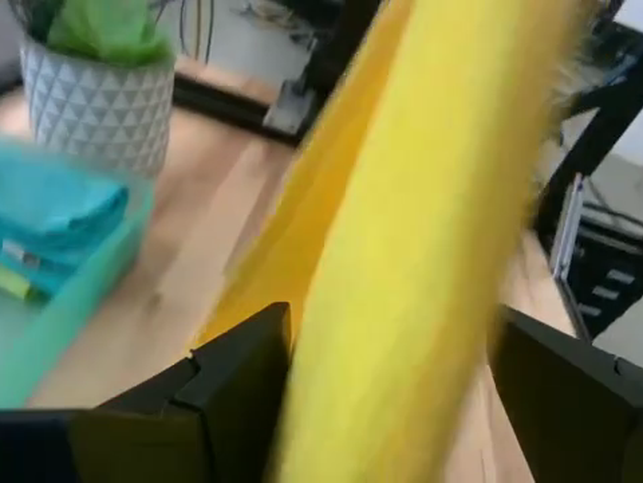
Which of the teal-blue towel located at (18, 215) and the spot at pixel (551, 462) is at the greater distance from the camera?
The teal-blue towel located at (18, 215) is the farther one.
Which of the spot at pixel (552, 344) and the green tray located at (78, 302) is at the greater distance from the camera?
The green tray located at (78, 302) is the farther one.
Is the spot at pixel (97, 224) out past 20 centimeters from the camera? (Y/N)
Y
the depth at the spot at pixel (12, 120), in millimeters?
Its depth is about 493 millimeters.
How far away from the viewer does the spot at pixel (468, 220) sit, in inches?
3.0 inches from the camera.
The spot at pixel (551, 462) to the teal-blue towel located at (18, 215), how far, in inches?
roughly 14.5 inches
